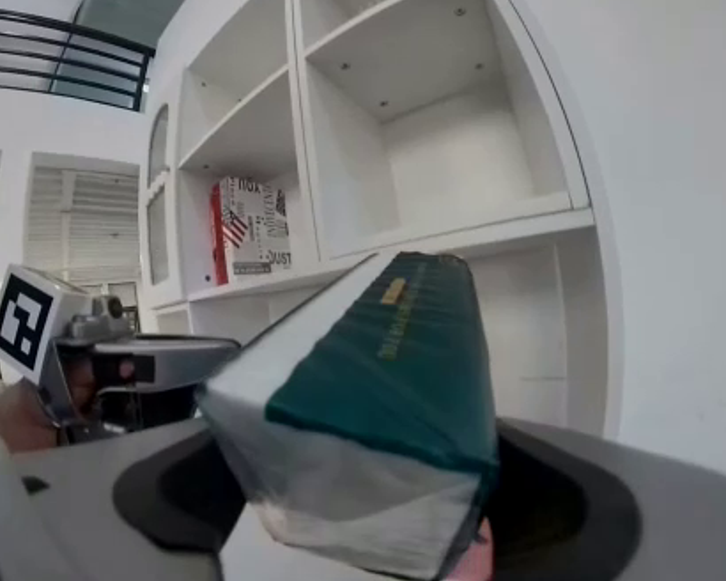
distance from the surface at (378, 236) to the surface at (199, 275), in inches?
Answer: 19.8 inches
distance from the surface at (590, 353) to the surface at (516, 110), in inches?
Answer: 15.3 inches
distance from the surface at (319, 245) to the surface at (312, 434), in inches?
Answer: 10.8 inches
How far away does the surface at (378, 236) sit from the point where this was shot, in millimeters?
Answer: 282 millimeters
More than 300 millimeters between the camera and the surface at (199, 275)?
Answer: yep
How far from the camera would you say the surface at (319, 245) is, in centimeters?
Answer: 32.7 centimeters
